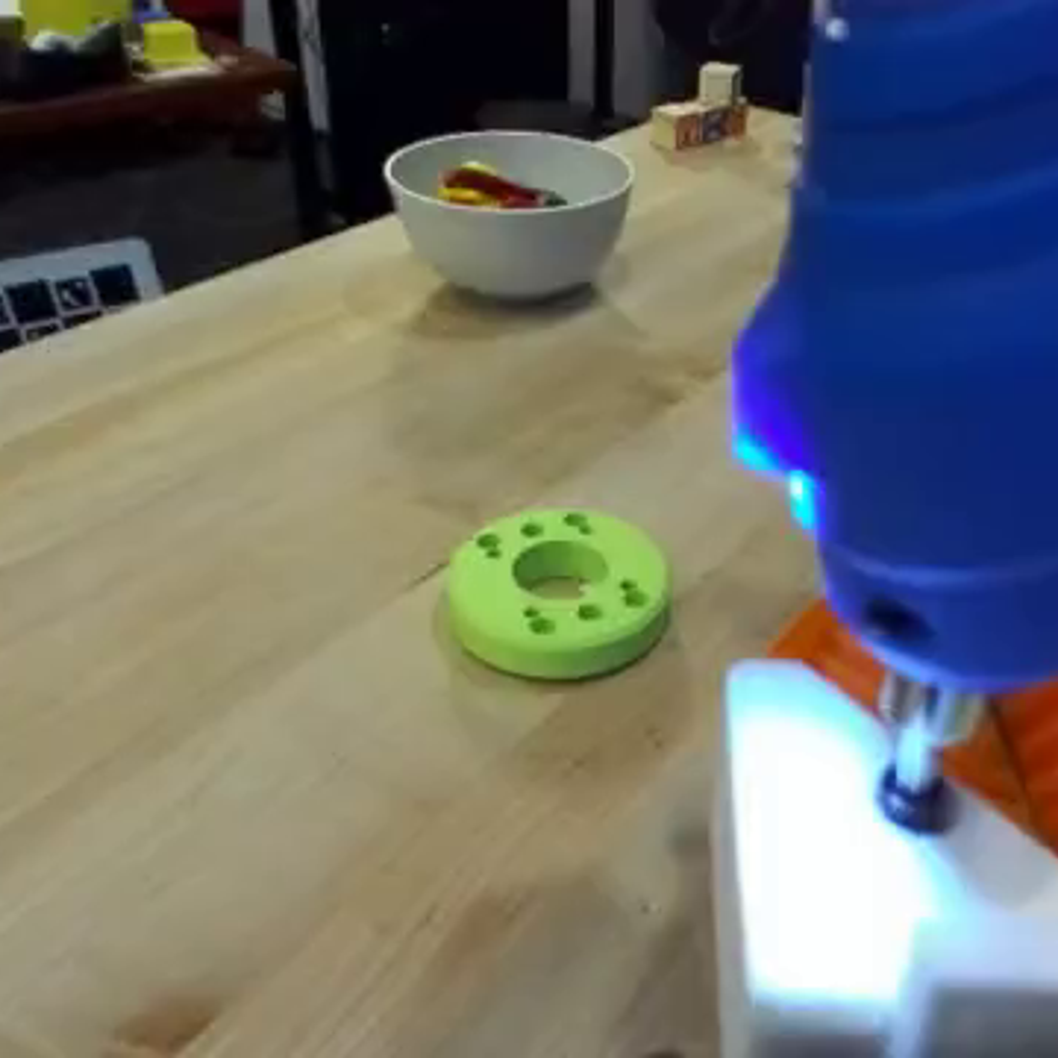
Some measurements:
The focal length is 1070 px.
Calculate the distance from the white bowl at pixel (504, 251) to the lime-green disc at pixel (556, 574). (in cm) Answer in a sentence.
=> The white bowl at pixel (504, 251) and the lime-green disc at pixel (556, 574) are 25.3 cm apart.
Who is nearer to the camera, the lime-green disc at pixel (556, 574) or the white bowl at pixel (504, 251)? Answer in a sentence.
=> Out of the lime-green disc at pixel (556, 574) and the white bowl at pixel (504, 251), closest to the camera is the lime-green disc.
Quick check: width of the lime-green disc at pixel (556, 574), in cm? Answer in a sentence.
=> A gripper closing on the lime-green disc at pixel (556, 574) needs an opening of about 8.5 cm.
